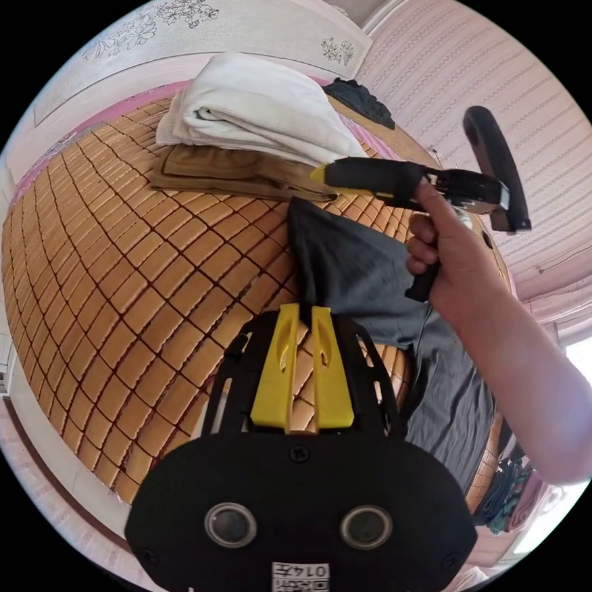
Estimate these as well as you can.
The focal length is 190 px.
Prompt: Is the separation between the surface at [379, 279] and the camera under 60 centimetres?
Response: yep

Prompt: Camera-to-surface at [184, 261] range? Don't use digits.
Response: seventeen centimetres

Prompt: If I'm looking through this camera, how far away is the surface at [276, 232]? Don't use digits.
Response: twenty-two centimetres

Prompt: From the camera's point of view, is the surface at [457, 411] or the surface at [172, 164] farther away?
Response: the surface at [457, 411]

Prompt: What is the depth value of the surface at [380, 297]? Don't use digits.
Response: twenty-four centimetres

